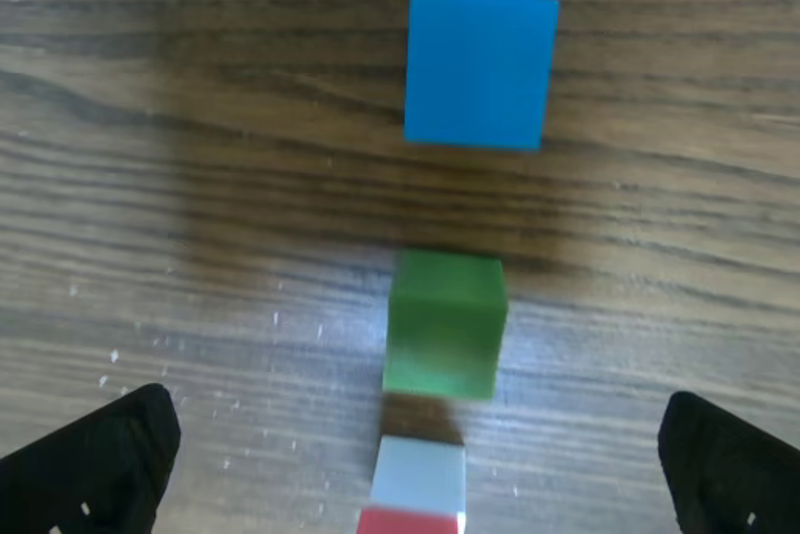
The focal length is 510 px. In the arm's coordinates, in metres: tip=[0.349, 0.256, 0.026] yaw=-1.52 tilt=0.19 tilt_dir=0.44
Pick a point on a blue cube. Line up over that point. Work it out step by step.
Blue cube: at (480, 67)
Going straight down, the gripper lands at: (422, 373)
Error right in the picture ≈ 0.009 m
Error up in the picture ≈ 0.065 m
Picture right, in the arm's axes = (cos(yaw), sin(yaw)) = (cos(-1.52), sin(-1.52)) = (0.051, -0.999)
Picture up, in the arm's axes = (-sin(yaw), cos(yaw)) = (0.999, 0.051)
Move = error right × picture right + error up × picture up = 0.009 × (0.051, -0.999) + 0.065 × (0.999, 0.051) = (0.065, -0.006) m
Goal = tip + move = (0.349, 0.256) + (0.065, -0.006) = (0.414, 0.250) m
Length of the move = √(0.065² + (-0.006)²) = 0.065 m
Already lined up (within 0.02 m)? 0.065 ≥ 0.02, so no
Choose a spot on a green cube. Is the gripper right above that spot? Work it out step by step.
Green cube: at (447, 324)
Going straight down, the gripper lands at: (422, 373)
Error right in the picture ≈ 0.006 m
Error up in the picture ≈ 0.013 m
Picture right, in the arm's axes = (cos(yaw), sin(yaw)) = (cos(-1.52), sin(-1.52)) = (0.051, -0.999)
Picture up, in the arm's axes = (-sin(yaw), cos(yaw)) = (0.999, 0.051)
Move = error right × picture right + error up × picture up = 0.006 × (0.051, -0.999) + 0.013 × (0.999, 0.051) = (0.013, -0.005) m
Goal = tip + move = (0.349, 0.256) + (0.013, -0.005) = (0.362, 0.251) m
Length of the move = √(0.013² + (-0.005)²) = 0.014 m
Lined up (within 0.02 m)? 0.014 < 0.02, so yes
